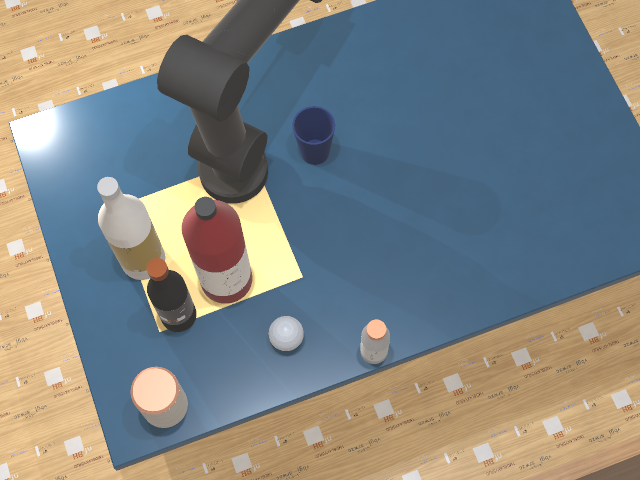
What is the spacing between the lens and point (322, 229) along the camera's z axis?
185.1 centimetres

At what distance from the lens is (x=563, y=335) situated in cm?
250.3

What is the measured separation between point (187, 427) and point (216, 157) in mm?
436

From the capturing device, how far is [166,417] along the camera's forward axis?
1.666 metres

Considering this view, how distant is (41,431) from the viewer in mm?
2442

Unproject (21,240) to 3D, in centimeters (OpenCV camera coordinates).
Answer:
(-72.0, 0.1, 261.2)

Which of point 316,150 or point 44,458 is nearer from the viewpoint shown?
point 316,150

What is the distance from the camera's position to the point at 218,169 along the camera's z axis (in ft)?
5.813

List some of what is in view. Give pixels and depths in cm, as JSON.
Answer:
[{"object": "cup", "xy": [314, 131], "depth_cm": 188.6}]

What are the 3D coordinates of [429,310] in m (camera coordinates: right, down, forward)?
(0.182, 0.117, 1.796)

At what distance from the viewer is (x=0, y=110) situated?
2.741 m

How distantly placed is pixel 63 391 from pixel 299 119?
1.011m

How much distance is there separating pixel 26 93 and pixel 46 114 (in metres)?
0.870

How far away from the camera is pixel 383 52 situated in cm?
197.5

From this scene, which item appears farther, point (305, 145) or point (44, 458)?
point (44, 458)

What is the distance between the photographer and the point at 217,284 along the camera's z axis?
1712 millimetres

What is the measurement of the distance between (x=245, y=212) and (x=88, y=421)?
842 millimetres

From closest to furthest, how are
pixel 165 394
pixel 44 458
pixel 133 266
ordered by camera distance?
pixel 165 394 < pixel 133 266 < pixel 44 458
